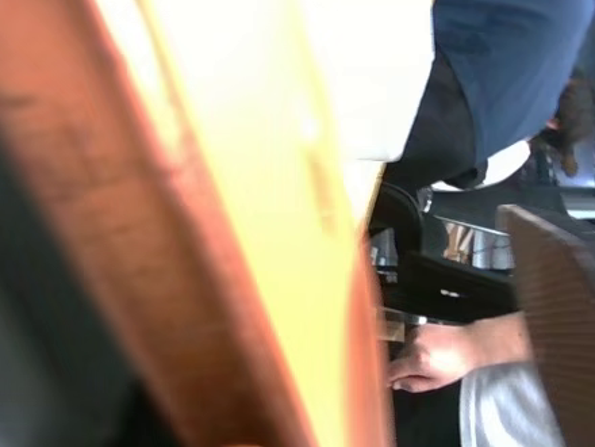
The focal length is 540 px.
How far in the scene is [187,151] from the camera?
0.183ft

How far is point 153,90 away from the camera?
0.176ft

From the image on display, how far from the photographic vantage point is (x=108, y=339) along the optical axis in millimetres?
65

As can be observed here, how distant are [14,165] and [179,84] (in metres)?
0.018

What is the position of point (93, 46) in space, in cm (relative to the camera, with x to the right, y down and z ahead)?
(-1.9, -1.7, 5.1)

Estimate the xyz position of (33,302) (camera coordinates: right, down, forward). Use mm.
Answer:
(-29, 9, 63)

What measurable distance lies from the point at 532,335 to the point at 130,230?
2.84 inches

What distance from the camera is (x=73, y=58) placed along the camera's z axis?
0.169ft

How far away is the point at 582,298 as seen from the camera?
0.229 feet

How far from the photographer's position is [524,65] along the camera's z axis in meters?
0.862

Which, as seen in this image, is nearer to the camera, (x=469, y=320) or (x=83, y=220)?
(x=83, y=220)

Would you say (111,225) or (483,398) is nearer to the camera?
(111,225)

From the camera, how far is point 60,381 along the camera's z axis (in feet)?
0.217

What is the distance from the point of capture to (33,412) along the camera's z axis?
64mm

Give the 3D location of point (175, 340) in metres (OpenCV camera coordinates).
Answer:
(-0.014, 0.013, 0.064)

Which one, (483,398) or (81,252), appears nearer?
(81,252)

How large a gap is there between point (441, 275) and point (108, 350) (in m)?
0.763

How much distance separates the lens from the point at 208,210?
0.058 meters
